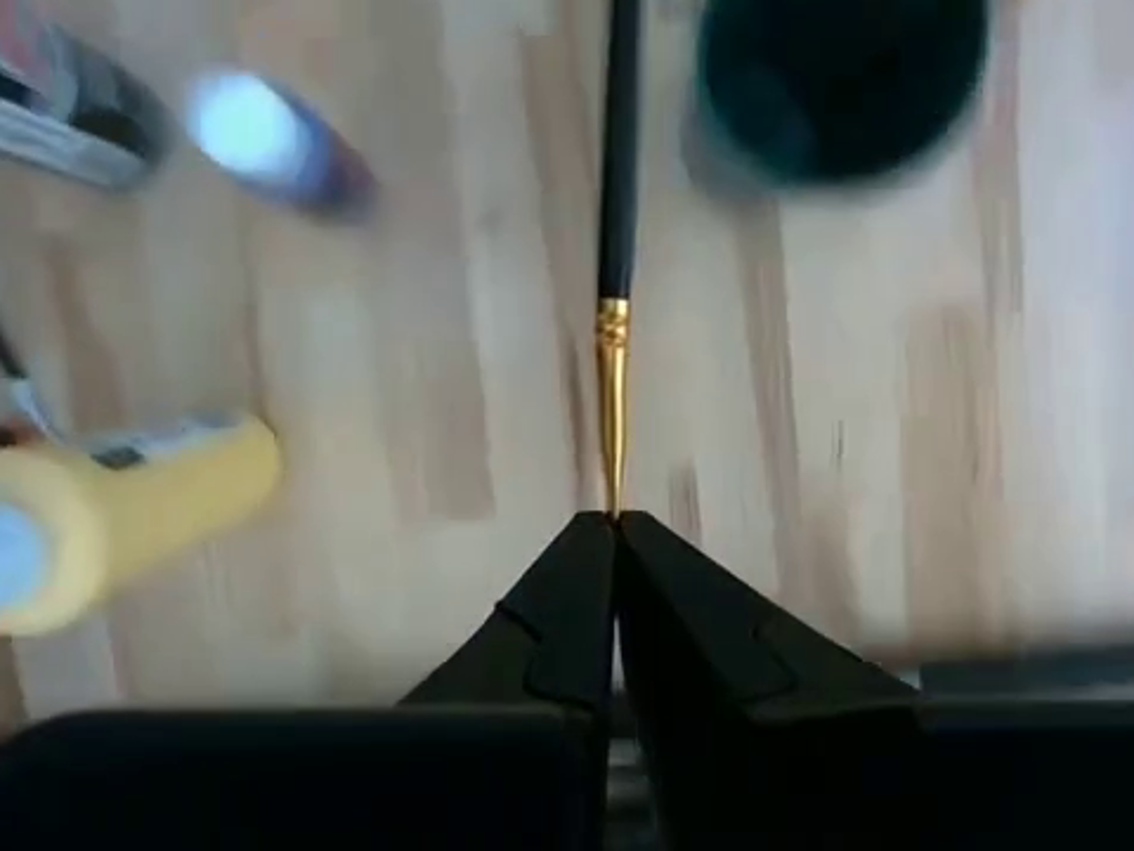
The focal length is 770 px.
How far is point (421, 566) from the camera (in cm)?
33.5
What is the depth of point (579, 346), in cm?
32.5
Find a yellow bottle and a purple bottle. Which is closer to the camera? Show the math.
Yellow bottle: pixel (57, 518), depth ≈ 19.0 cm
Purple bottle: pixel (263, 138), depth ≈ 22.1 cm
Depths: 19.0 < 22.1
Closer to the camera: yellow bottle
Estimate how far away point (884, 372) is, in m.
0.326
